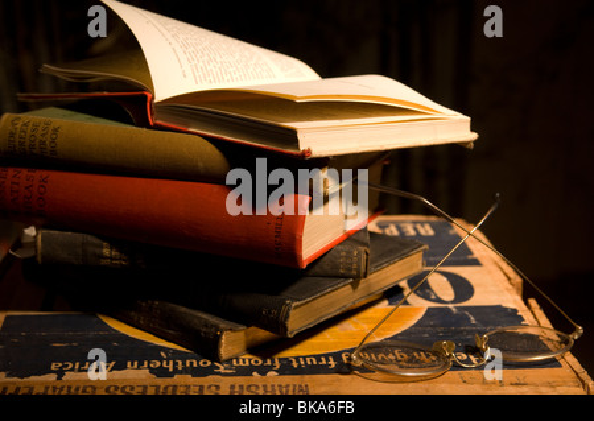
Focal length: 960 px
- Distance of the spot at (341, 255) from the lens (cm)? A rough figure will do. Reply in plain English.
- I'd estimate 53 centimetres.
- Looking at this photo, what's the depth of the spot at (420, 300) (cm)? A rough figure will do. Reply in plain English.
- 60 centimetres or so.
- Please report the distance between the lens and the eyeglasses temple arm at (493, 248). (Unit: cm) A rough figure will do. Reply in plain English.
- Somewhere near 54 centimetres.
